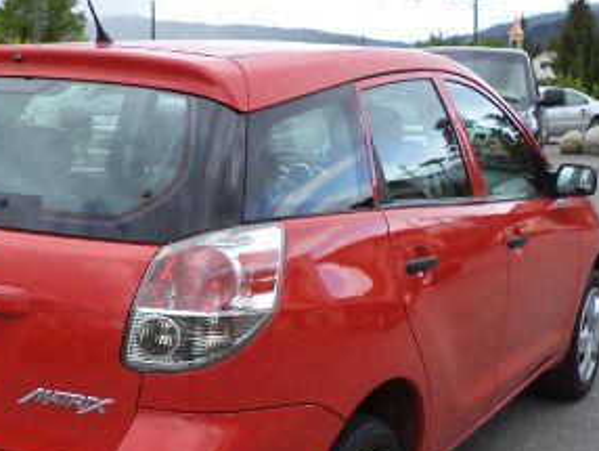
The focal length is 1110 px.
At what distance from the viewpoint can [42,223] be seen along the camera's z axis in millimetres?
2607

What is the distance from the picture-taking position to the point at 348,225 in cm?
294

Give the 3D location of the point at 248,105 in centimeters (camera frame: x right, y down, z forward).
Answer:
(-13, -30, 276)

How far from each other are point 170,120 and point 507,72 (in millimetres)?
10541

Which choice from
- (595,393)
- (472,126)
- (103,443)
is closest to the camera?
(103,443)

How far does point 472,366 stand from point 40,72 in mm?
1699

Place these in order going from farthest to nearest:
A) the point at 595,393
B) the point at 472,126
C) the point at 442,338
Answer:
the point at 595,393, the point at 472,126, the point at 442,338

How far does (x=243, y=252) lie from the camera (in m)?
2.57

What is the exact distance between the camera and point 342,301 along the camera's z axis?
280cm

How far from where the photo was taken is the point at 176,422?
2.46 m

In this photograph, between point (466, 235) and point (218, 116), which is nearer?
point (218, 116)

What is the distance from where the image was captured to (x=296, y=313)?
104 inches

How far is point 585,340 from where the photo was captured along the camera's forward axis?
5.28 m

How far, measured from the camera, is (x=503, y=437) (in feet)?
15.7

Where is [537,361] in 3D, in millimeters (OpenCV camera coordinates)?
(950, 548, 4519)

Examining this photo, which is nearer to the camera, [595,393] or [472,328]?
[472,328]

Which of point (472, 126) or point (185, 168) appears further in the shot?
point (472, 126)

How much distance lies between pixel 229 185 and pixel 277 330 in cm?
36

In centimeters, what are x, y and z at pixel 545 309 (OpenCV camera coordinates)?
(97, 33, 449)

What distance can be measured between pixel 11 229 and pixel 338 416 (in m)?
0.93

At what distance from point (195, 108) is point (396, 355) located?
0.89 meters

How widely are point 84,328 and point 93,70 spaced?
742 mm

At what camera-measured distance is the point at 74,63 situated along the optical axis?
9.44 ft
